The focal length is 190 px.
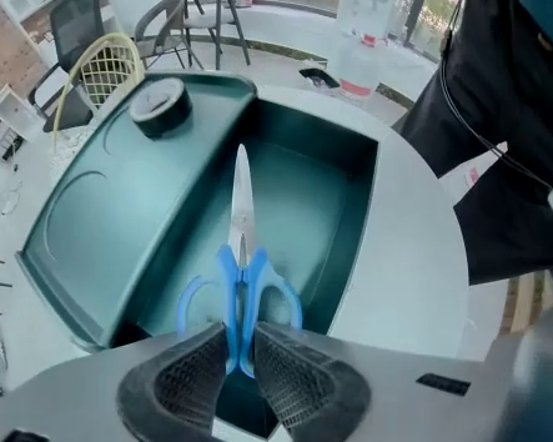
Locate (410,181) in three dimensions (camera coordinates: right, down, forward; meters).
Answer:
(0.167, -0.049, 0.219)

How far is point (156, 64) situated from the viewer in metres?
1.515

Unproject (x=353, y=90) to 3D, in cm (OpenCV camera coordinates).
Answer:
(51.8, -82.1, 107.8)

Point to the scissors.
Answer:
(241, 270)

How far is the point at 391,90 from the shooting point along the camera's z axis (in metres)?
1.470

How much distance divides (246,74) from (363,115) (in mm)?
1725

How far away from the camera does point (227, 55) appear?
1.597m

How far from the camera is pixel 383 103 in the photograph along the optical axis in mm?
1440

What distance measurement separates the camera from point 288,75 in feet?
4.907

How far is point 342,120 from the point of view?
24.8 centimetres

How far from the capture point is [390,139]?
9.58 inches

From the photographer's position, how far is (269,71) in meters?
1.503
